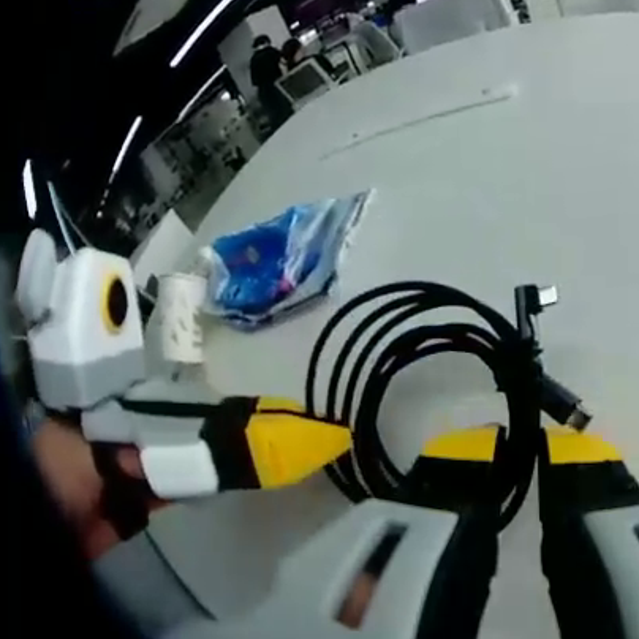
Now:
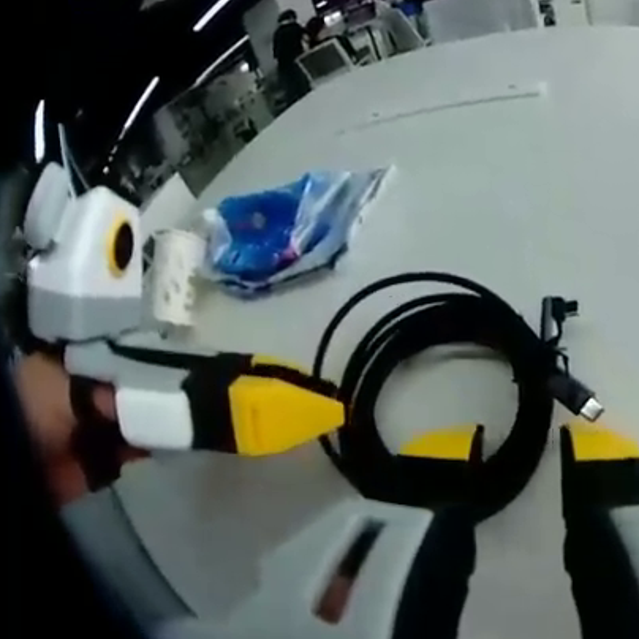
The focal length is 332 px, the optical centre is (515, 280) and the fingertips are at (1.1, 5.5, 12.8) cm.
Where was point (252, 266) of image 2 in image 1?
[252, 300]
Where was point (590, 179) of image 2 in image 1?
[567, 178]
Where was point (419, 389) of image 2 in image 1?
[416, 403]
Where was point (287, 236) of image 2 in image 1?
[281, 268]
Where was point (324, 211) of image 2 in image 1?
[313, 240]
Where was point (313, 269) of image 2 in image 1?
[309, 297]
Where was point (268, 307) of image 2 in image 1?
[270, 337]
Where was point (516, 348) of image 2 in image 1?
[499, 356]
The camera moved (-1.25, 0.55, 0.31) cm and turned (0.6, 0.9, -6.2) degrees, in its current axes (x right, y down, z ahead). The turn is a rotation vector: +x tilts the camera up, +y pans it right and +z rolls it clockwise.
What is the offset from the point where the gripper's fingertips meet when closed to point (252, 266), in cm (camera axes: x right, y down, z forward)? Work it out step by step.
Match in image 1: (252, 300)
Lens distortion: too large to triangulate
Estimated depth ≈ 21.5 cm
Right of the camera ≈ -22.3 cm
Down from the camera ≈ -1.2 cm
From the fingertips = (right, down, depth) − fingertips = (-22.3, -1.2, 21.5) − (1.1, 5.5, 12.8) = (-23.4, -6.7, 8.7) cm
Between the fingers? no
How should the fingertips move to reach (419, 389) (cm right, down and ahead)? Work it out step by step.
Match in image 1: (416, 403)
Lens distortion: too large to triangulate
Estimated depth ≈ 14.6 cm
Right of the camera ≈ -4.5 cm
Down from the camera ≈ 5.1 cm
From the fingertips = (right, down, depth) − fingertips = (-4.5, 5.1, 14.6) − (1.1, 5.5, 12.8) = (-5.6, -0.4, 1.8) cm
Between the fingers? no
